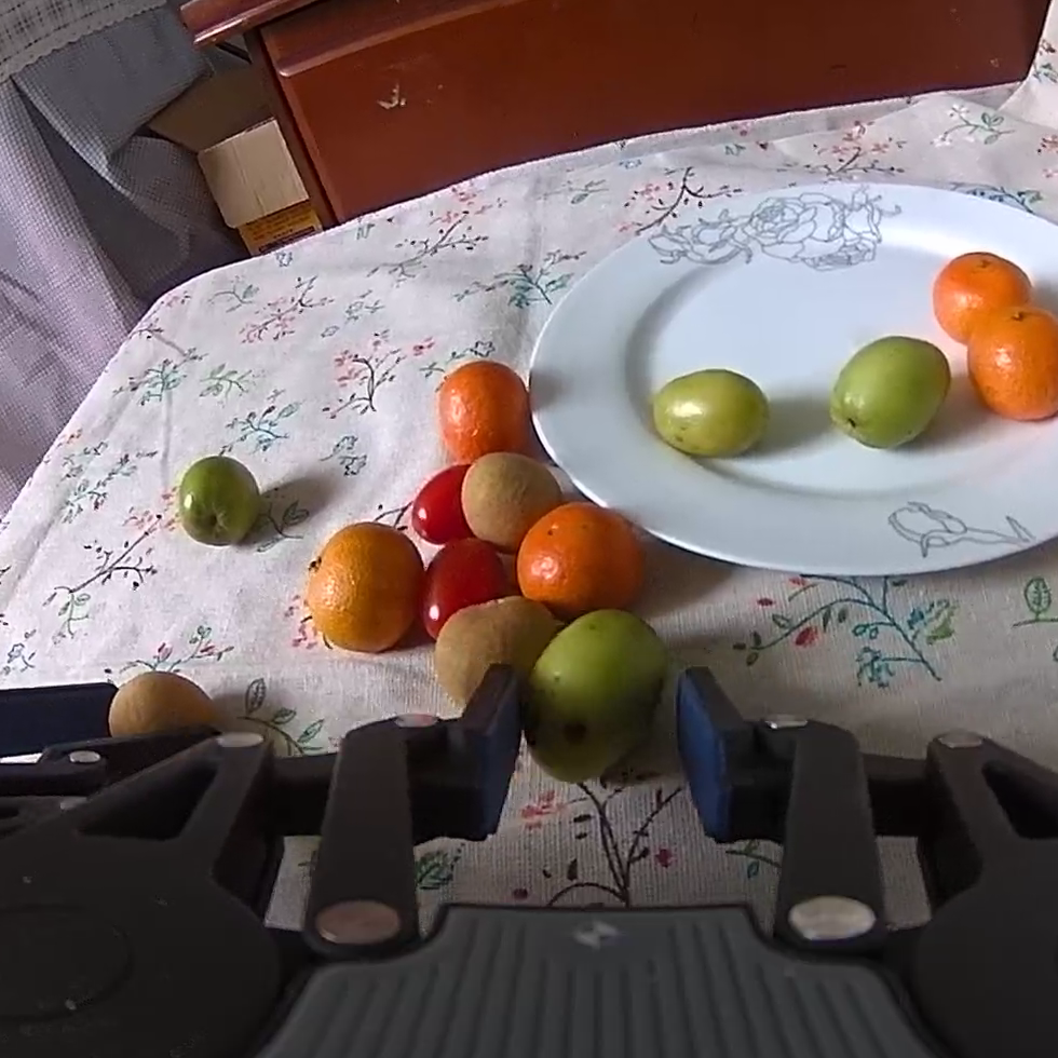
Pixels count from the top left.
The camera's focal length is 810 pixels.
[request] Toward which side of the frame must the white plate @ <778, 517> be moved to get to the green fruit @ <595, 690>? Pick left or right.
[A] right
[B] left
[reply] [B]
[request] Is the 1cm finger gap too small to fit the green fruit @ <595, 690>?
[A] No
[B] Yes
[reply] [B]
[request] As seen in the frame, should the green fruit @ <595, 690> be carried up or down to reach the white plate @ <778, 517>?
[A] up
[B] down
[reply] [A]
